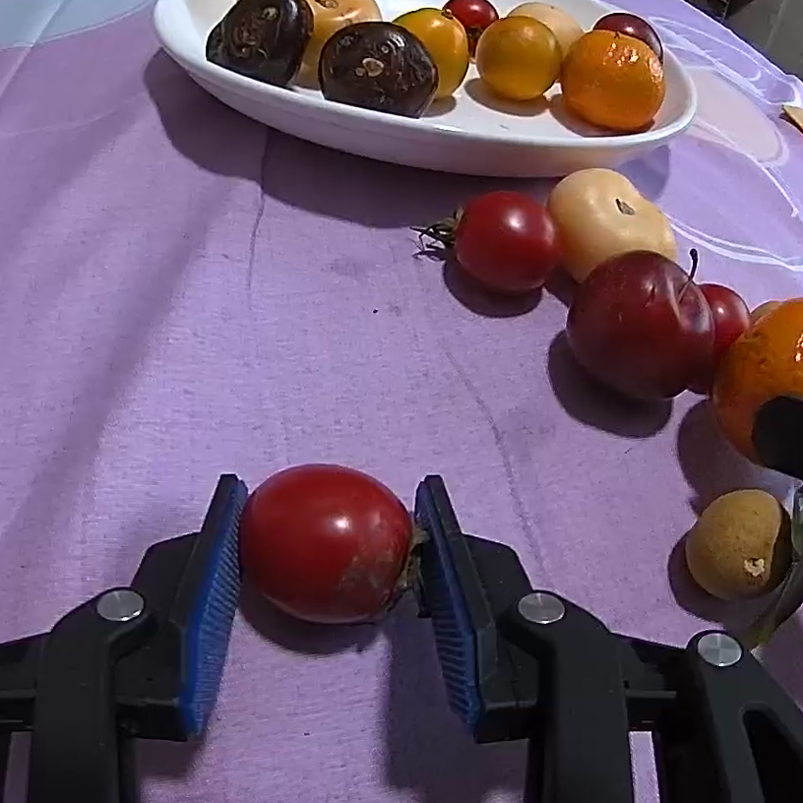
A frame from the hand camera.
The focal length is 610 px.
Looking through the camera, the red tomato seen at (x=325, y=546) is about 0.10 m away.
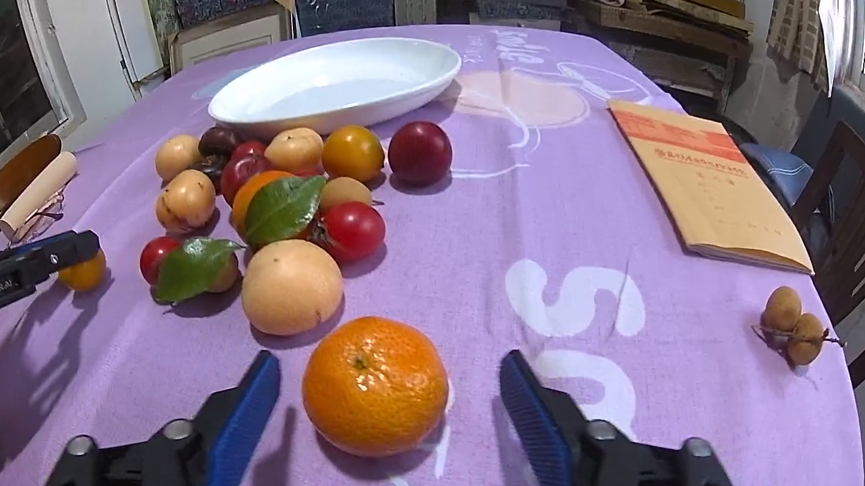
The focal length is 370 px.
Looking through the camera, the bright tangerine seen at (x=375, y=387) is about 0.10 m away.
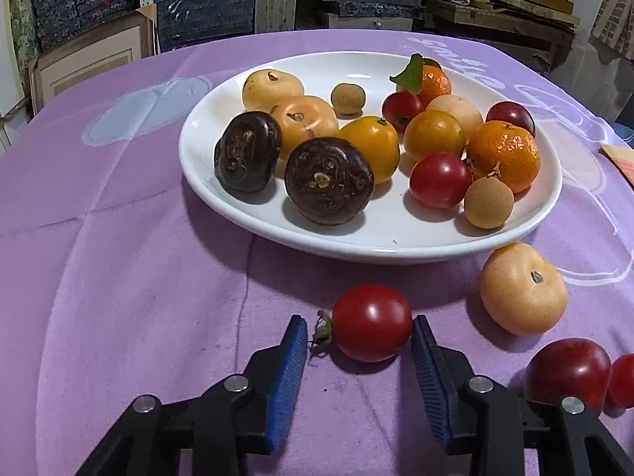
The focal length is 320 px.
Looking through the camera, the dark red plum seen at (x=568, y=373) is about 0.09 m away.
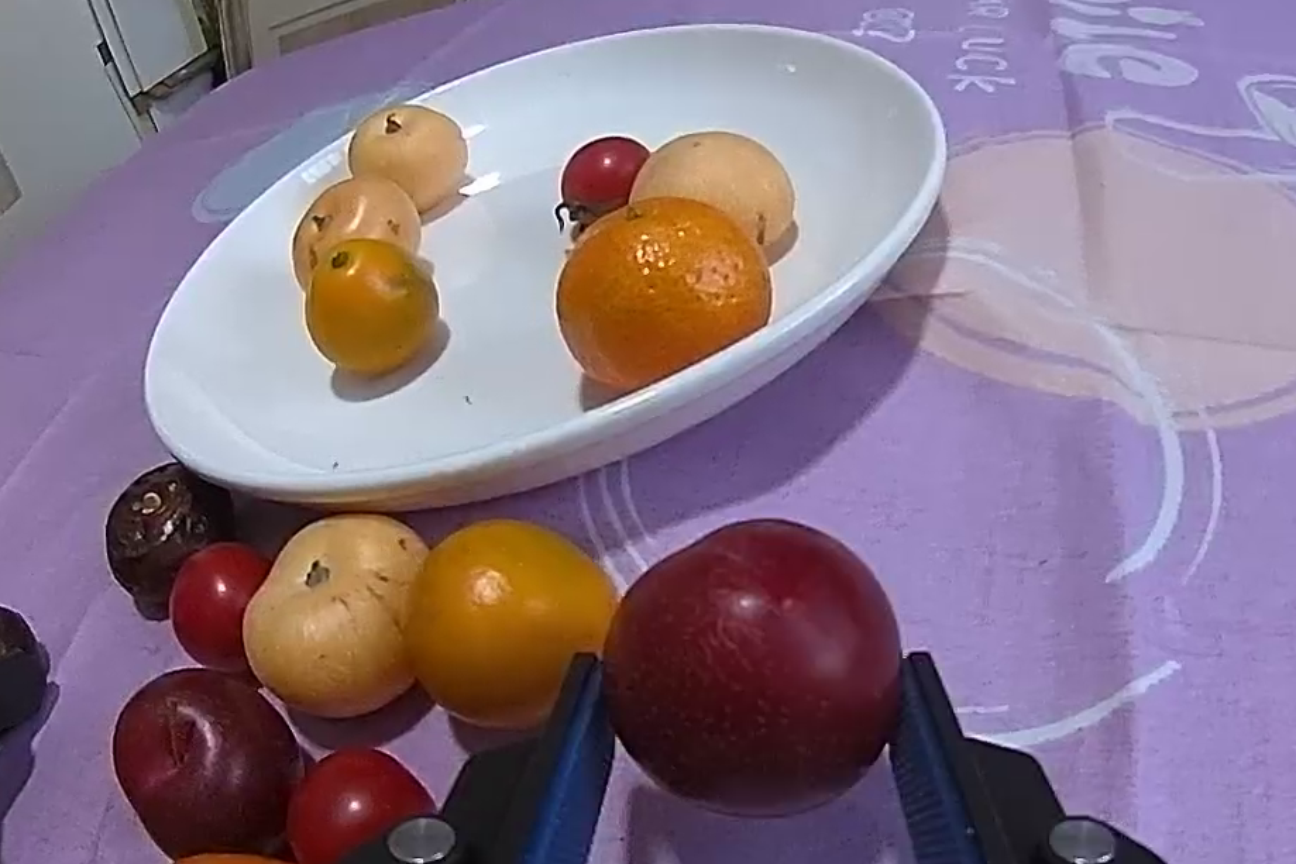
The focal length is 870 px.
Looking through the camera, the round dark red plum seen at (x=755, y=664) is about 0.10 m away.
